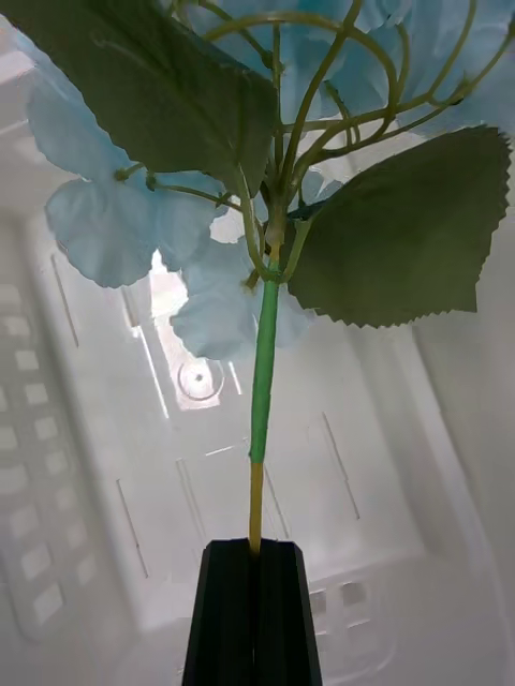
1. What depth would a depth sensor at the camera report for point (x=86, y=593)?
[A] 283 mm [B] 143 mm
A
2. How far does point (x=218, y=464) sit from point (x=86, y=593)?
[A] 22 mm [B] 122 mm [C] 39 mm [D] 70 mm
B
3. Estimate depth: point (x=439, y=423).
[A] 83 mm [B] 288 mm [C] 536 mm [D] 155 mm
B
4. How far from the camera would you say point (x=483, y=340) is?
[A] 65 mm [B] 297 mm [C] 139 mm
B
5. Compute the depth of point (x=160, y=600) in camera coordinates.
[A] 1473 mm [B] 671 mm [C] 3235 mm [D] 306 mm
D
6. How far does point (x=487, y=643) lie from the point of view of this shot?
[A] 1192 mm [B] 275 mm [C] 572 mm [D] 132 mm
B
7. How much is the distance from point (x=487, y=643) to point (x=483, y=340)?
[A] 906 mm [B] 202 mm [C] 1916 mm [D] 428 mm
B
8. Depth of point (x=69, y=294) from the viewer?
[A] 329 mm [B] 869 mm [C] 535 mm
A
